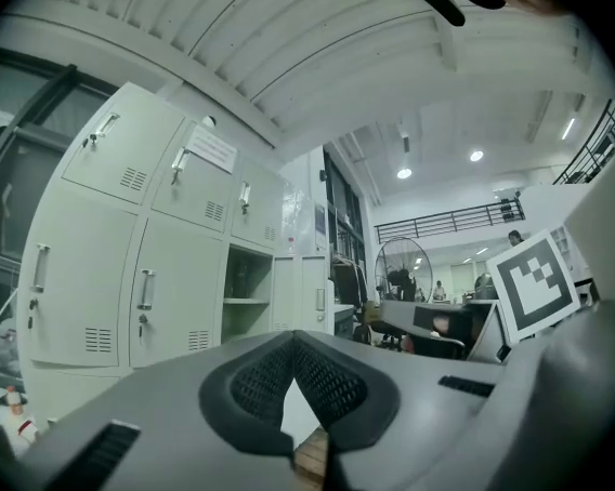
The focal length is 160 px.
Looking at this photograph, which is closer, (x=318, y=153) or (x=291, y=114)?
(x=291, y=114)

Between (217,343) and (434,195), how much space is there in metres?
7.971

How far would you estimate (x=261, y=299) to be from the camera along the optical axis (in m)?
0.753

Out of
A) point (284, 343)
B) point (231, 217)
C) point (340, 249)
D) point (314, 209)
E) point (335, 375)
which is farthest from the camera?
point (340, 249)

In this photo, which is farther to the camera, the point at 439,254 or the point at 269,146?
the point at 439,254

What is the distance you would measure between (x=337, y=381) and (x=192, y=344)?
0.557 meters

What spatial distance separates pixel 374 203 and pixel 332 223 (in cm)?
446.6

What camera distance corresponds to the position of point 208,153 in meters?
0.545

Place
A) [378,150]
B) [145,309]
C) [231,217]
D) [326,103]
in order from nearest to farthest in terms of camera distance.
1. [145,309]
2. [231,217]
3. [326,103]
4. [378,150]

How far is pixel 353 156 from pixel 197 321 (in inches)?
228.79

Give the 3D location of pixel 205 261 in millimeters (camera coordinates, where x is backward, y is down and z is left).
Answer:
(-490, 51, 344)

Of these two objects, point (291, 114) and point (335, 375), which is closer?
point (335, 375)

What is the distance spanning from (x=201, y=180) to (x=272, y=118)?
60.82 inches

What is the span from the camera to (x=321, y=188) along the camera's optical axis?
106.66 inches

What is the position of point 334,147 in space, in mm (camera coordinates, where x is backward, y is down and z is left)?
(-4297, -2793, -784)

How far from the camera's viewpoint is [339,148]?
4.415 metres

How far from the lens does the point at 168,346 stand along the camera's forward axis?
0.329 metres

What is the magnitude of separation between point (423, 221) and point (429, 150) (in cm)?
269.5

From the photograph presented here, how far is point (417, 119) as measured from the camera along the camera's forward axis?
3.527 metres

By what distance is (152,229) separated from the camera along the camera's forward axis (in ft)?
1.164

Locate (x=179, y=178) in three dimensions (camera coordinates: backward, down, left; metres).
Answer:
(-0.440, -0.232, 0.428)

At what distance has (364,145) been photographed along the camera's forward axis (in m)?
4.656

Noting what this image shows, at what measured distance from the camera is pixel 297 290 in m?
0.732
